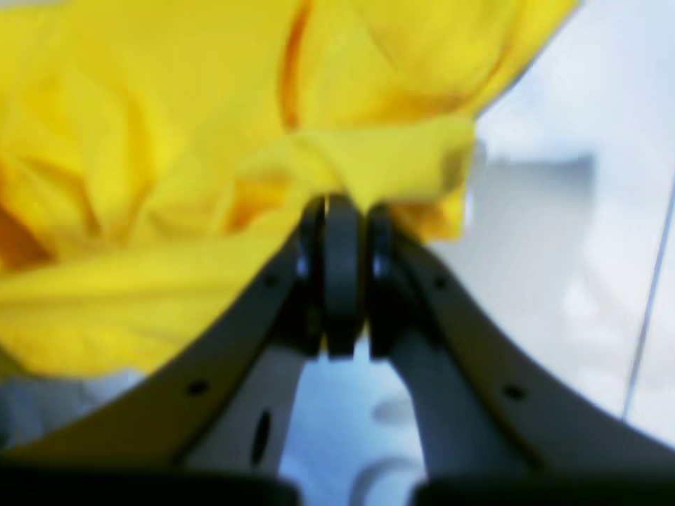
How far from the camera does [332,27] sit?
0.140 m

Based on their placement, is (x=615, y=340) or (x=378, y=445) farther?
(x=378, y=445)

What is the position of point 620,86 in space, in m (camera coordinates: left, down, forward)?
(-0.093, -0.055, 0.122)

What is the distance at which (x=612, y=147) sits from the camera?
0.420 feet

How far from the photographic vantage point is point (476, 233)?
0.156 metres

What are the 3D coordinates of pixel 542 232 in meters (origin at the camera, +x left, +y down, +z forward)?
(-0.079, -0.008, 0.146)

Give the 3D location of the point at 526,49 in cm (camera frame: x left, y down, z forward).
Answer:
(-6.4, -6.9, 12.8)

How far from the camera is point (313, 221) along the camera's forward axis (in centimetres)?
10.0

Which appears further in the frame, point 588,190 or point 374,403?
point 374,403

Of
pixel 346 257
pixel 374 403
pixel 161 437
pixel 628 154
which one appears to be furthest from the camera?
pixel 374 403

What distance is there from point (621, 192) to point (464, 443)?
0.117m

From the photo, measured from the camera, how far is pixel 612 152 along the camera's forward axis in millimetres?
128

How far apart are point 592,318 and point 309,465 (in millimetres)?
185

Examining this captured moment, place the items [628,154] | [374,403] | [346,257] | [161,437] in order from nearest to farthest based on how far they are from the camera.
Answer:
[161,437] → [346,257] → [628,154] → [374,403]

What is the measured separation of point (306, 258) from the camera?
0.092 meters

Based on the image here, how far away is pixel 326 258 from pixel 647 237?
12.0 cm

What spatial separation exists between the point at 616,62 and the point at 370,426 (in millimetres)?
195

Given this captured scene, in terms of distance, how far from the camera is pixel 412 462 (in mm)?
206

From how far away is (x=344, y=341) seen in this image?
0.096 meters

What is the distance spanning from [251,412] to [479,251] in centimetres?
12.1

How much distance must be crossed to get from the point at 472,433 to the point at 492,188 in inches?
4.39

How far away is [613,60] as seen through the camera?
121mm

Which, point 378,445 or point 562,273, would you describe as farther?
point 378,445
